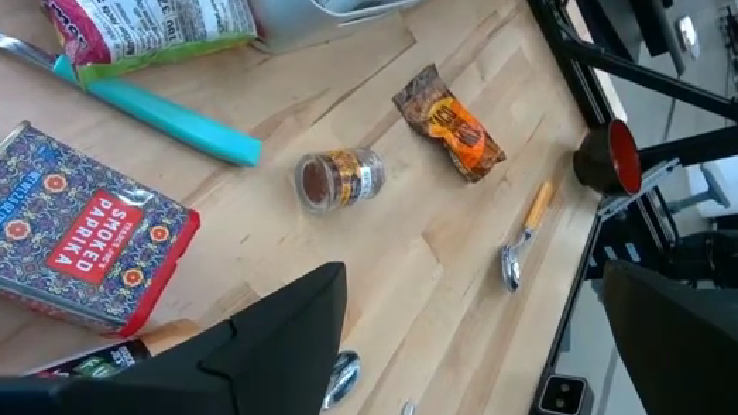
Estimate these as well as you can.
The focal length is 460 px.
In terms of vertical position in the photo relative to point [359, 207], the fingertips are further down.
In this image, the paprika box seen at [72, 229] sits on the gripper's left.
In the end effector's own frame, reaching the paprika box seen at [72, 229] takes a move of 164 mm to the left, 22 mm down and 78 mm forward.
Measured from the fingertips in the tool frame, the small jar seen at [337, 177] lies 76 mm to the left, 35 mm down and 194 mm forward.
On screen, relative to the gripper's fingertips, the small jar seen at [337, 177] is higher.
